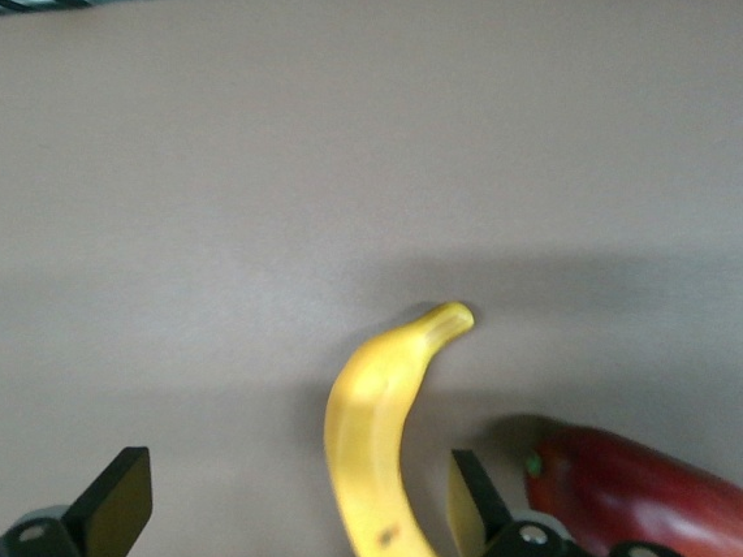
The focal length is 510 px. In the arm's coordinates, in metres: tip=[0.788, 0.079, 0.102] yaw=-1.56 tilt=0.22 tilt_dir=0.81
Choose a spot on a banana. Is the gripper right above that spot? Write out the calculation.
Banana: at (376, 387)
Where the gripper would land: (331, 432)
Gap right in the picture ≈ 0.021 m
Gap up in the picture ≈ 0.021 m
Picture right, in the arm's axes = (cos(yaw), sin(yaw)) = (cos(-1.56), sin(-1.56)) = (0.011, -1.000)
Picture up, in the arm's axes = (-sin(yaw), cos(yaw)) = (1.000, 0.011)
Move = gap right * picture right + gap up * picture up = 0.021 * (0.011, -1.000) + 0.021 * (1.000, 0.011) = (0.021, -0.021) m
Target = tip + move = (0.788, 0.079) + (0.021, -0.021) = (0.809, 0.058) m
Distance to move = sqrt(0.021^2 + (-0.021)^2) = 0.030 m
Lined up (within 0.02 m)? 0.030 >= 0.02, so no
